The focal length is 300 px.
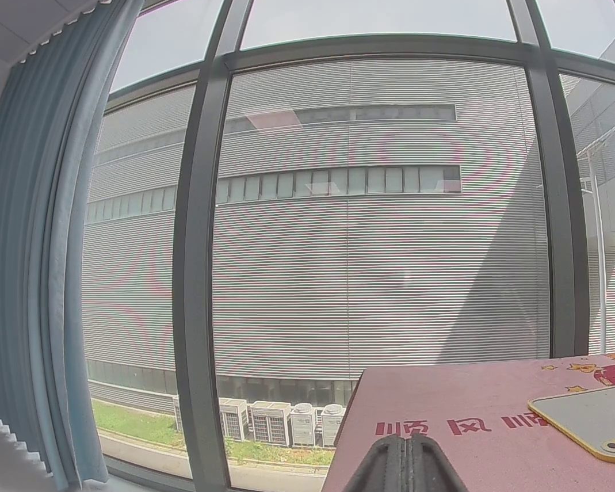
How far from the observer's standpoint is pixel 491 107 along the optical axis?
1042 millimetres

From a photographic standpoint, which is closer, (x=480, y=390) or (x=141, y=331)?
(x=480, y=390)

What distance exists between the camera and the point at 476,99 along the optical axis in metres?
1.062

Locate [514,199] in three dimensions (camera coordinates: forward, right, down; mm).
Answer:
(970, 769, -201)

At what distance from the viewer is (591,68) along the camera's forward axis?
883 mm

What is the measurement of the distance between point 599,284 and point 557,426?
38.53 inches

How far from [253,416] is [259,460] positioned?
207 mm

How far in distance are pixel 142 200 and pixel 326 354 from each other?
1060mm

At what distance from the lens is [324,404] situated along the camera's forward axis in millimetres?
1064

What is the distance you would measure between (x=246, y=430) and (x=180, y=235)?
807 mm

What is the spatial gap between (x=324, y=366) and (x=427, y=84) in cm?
120.2

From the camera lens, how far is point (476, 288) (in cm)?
96.6

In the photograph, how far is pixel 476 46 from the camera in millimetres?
1043

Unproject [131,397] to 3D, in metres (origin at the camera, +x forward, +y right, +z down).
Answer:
(1.281, -0.863, 0.660)

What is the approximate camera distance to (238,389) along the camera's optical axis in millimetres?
1172

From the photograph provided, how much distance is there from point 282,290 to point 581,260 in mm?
1106

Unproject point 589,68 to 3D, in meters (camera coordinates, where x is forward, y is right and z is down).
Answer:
(0.887, 1.175, -0.872)

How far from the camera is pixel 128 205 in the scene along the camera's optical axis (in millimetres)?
1402

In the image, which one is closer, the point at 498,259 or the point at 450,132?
the point at 498,259

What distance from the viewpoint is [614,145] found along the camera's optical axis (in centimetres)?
83.9

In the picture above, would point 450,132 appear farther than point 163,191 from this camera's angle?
No

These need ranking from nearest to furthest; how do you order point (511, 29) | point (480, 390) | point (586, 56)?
point (480, 390) → point (586, 56) → point (511, 29)

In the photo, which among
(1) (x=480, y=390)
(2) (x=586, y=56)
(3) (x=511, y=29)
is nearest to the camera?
(1) (x=480, y=390)
